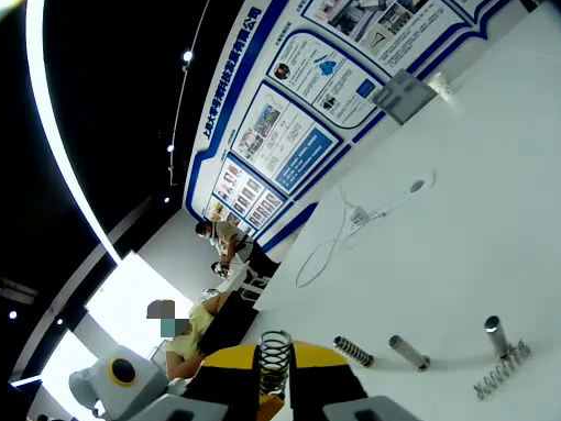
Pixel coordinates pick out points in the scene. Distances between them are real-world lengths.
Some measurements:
### Work out how far the spot at (x=270, y=61) is from the spot at (x=217, y=156).
5.8 ft

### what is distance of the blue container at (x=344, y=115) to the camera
I can't answer that: there isn't a blue container in the photo.

### What's the camera depth reading for the spot at (x=255, y=45)?
6.4 ft

